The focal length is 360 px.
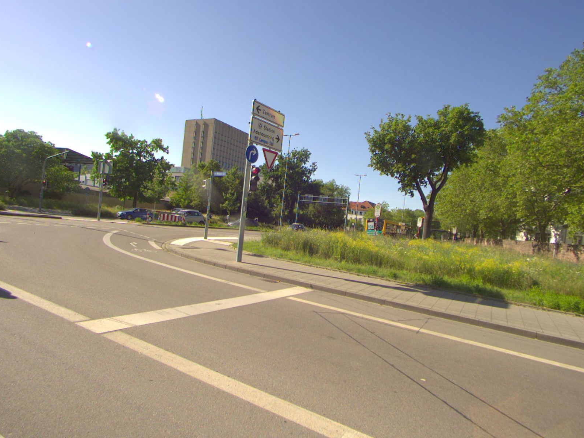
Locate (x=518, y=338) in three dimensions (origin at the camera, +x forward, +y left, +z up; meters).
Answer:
(7.04, -4.35, -2.23)

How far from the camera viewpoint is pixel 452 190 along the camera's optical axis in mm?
54600

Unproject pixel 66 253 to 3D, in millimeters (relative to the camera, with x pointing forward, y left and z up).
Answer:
(10088, 6464, -949)

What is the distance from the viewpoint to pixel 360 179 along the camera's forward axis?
7441 centimetres

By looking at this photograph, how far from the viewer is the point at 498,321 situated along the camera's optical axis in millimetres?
7854

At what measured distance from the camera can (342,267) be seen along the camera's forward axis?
12702 millimetres

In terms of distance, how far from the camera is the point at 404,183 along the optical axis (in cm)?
2563

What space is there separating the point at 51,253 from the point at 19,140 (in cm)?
3835

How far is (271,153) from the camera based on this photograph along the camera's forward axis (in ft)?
41.5

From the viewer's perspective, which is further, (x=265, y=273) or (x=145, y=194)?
(x=145, y=194)

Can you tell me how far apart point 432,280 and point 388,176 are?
18.2 metres

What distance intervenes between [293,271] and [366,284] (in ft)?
7.58

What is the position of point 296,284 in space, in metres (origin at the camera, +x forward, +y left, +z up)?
(9.86, -0.12, -1.74)

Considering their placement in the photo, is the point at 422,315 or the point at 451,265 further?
the point at 451,265

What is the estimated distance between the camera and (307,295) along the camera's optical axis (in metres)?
8.58

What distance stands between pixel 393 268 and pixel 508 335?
5.90 meters

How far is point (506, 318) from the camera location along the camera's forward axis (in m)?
8.28

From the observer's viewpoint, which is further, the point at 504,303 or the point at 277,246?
the point at 277,246

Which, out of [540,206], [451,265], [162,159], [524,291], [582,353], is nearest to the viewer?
[582,353]

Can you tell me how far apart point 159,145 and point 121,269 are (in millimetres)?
50225

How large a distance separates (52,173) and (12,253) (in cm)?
3622

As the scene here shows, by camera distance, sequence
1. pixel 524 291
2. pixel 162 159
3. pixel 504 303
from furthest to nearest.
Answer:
pixel 162 159 > pixel 524 291 > pixel 504 303

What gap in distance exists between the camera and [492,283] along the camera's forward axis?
1171 cm
